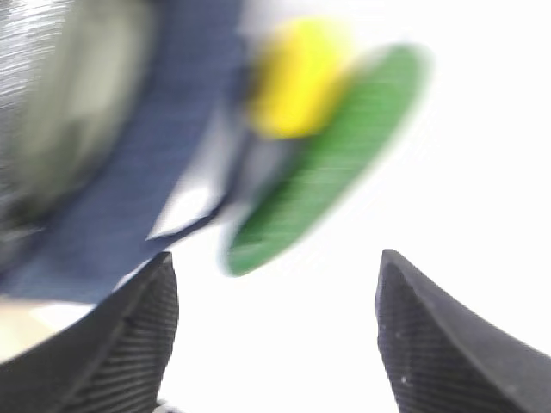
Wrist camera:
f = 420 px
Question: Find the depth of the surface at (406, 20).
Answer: 25.6 centimeters

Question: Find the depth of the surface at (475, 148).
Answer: 24.1 centimeters

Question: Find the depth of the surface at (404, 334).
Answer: 9.6 centimeters

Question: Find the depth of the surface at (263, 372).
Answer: 37.6 centimeters

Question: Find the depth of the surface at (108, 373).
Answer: 7.3 centimeters

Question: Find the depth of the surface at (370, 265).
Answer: 29.6 centimeters

